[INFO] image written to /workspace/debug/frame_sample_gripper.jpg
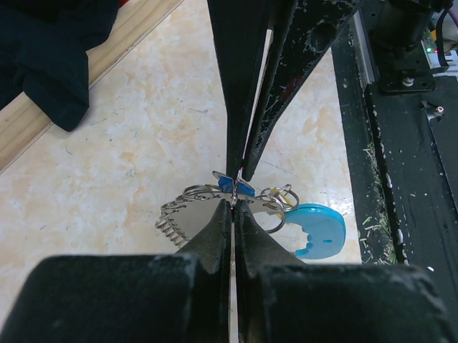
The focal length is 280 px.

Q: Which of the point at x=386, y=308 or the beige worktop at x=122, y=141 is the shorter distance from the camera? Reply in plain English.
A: the point at x=386, y=308
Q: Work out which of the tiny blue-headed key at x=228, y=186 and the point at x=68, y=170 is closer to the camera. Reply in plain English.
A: The tiny blue-headed key at x=228, y=186, it seems.
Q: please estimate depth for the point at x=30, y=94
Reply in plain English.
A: Roughly 35.0 cm.
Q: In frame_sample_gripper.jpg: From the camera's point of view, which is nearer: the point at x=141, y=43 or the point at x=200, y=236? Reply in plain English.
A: Closer: the point at x=200, y=236
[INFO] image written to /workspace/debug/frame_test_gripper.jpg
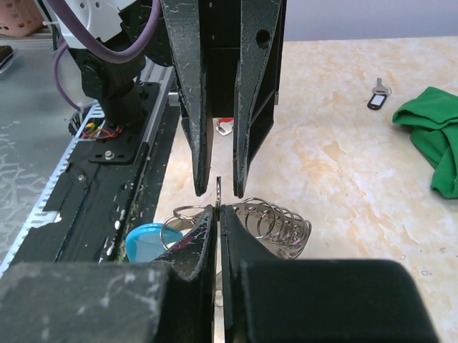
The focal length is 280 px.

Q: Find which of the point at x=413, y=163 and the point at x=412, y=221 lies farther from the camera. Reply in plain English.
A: The point at x=413, y=163 lies farther out.
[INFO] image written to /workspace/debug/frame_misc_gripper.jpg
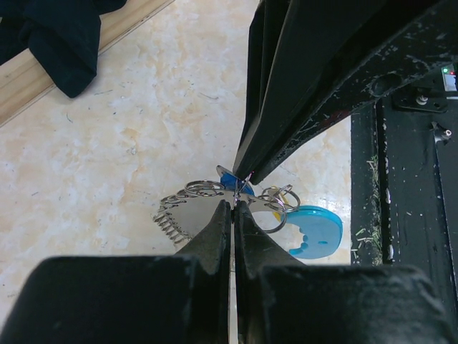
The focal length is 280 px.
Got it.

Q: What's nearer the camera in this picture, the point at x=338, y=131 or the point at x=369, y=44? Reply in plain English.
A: Should be the point at x=369, y=44.
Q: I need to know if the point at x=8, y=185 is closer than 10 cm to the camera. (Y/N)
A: N
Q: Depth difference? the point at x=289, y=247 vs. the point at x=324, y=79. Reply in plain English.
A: About 20.8 cm further away.
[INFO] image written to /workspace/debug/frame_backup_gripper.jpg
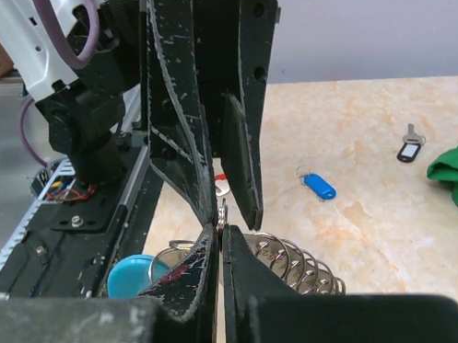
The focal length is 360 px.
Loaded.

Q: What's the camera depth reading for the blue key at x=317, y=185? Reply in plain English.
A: 44.8 cm or so.
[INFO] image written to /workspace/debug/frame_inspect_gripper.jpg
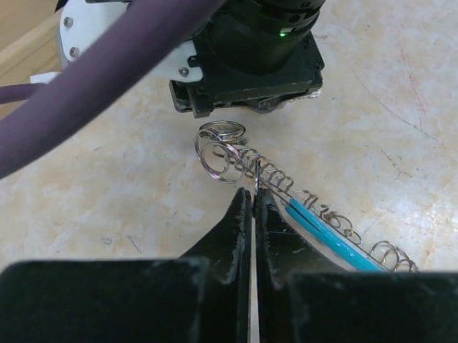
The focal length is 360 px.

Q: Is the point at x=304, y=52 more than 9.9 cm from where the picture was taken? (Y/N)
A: Y
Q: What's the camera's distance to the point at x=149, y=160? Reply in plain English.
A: Around 33.3 cm.
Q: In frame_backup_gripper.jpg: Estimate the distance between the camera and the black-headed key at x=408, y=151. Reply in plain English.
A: Its depth is about 48.6 cm.
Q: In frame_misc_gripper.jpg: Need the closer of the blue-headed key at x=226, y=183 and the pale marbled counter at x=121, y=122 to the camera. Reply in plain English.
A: The blue-headed key is nearer.
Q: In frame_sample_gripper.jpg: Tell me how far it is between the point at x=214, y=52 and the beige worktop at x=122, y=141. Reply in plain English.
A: Around 19.5 cm, point to point.
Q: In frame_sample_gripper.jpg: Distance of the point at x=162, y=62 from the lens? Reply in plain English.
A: Depth: 43.0 cm.
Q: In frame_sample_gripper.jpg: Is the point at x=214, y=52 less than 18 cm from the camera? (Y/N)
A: N
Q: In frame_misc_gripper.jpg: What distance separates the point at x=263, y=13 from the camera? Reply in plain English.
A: Looks like 12.3 cm.
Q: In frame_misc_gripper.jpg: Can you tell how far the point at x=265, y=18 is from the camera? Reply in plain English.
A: About 11.6 cm.
